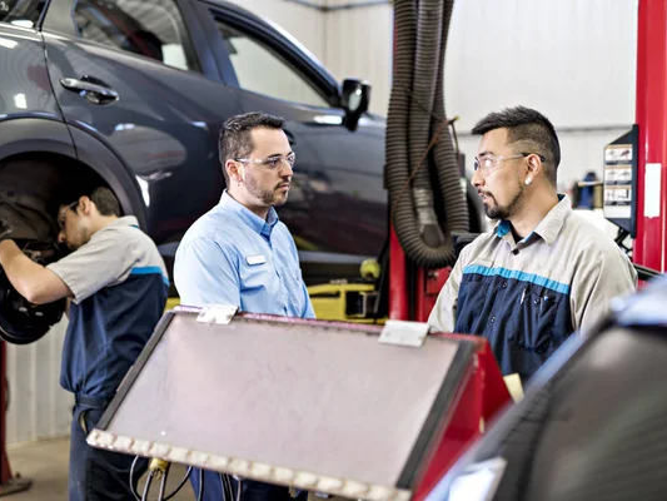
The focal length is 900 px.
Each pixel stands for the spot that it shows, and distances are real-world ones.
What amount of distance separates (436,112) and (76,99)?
5.62 ft

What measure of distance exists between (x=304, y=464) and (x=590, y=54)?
324 inches

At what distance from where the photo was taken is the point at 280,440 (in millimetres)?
1529

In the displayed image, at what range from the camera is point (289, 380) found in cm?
162

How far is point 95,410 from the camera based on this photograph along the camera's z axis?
3.42m

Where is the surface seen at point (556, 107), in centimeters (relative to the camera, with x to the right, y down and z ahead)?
(228, -146, 920)

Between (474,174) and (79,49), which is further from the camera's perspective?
(79,49)

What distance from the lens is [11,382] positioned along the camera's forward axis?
574cm

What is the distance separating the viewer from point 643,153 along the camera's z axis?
136 inches

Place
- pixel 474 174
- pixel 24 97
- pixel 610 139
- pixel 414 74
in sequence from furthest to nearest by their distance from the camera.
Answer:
pixel 610 139 → pixel 414 74 → pixel 24 97 → pixel 474 174

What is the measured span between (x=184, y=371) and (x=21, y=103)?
1803 mm

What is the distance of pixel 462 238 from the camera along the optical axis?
3254 mm

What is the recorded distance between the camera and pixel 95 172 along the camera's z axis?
3566mm

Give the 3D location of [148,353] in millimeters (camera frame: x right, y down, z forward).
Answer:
(-370, 206, 1802)

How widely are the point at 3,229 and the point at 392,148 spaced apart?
5.86 feet

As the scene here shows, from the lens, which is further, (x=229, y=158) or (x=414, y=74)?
(x=414, y=74)

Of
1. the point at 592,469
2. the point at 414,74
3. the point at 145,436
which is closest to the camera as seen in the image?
the point at 592,469

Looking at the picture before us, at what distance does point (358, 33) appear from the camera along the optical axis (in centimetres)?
995

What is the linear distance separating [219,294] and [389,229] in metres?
1.93

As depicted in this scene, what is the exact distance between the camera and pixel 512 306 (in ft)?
7.50

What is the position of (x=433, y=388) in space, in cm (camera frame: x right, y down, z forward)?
(16, 22, 146)

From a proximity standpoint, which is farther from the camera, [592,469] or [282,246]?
[282,246]

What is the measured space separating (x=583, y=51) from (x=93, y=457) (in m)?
7.10
